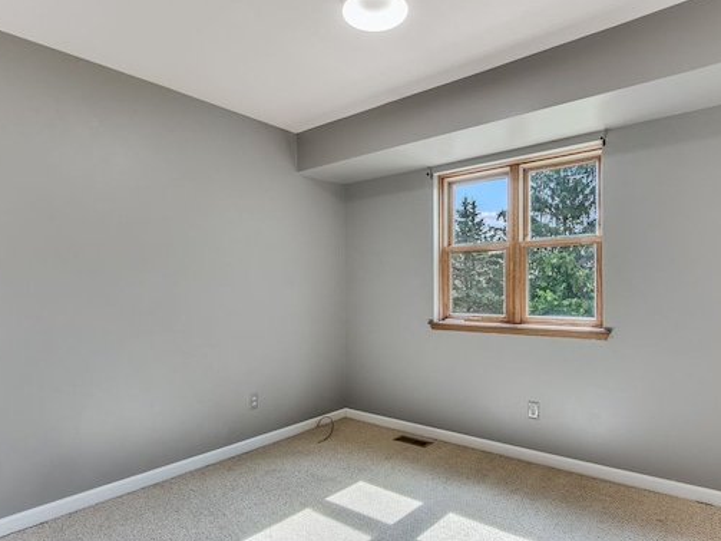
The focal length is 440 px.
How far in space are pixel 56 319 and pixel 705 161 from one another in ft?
12.0

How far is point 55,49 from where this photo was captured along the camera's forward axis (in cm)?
245

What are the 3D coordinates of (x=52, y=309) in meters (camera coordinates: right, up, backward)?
(-1.65, -0.21, -2.41)

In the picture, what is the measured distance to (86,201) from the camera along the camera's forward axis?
2554mm

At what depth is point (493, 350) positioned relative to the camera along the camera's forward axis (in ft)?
10.7

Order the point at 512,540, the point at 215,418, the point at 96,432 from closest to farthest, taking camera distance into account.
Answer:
1. the point at 512,540
2. the point at 96,432
3. the point at 215,418

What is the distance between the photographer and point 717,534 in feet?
6.86

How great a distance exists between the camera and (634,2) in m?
2.01

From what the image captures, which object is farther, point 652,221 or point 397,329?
point 397,329

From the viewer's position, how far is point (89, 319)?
8.35 ft

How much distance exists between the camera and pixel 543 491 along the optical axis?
258 centimetres

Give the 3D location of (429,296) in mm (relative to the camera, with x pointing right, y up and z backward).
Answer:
(566, -213, -3628)

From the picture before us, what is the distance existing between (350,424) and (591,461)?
1.94 m

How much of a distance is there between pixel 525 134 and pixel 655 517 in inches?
89.5

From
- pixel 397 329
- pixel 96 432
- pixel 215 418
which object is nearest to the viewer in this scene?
pixel 96 432

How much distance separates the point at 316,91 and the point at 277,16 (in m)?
0.83

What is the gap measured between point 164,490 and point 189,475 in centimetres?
22

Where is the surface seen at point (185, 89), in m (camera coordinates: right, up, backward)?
(-1.15, 1.18, -2.95)

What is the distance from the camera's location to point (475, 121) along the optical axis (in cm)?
270

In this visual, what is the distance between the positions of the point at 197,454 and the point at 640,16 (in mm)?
3570

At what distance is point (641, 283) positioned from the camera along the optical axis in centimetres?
265

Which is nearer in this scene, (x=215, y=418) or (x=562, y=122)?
(x=562, y=122)
